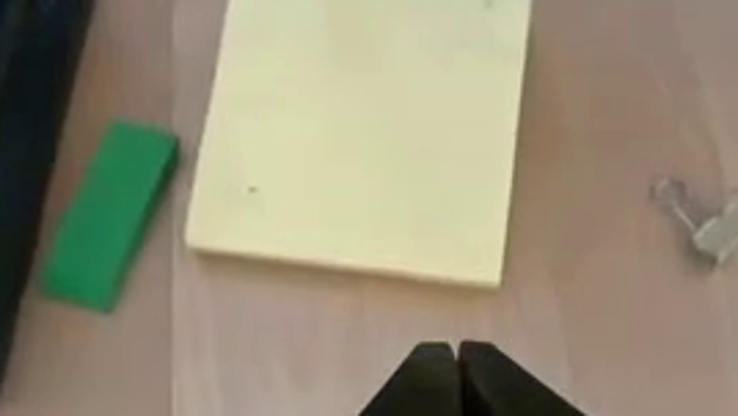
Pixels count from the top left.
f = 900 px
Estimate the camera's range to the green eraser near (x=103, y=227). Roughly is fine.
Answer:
Maybe 228 mm.
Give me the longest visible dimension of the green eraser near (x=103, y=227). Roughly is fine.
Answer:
Best guess, 50 mm.
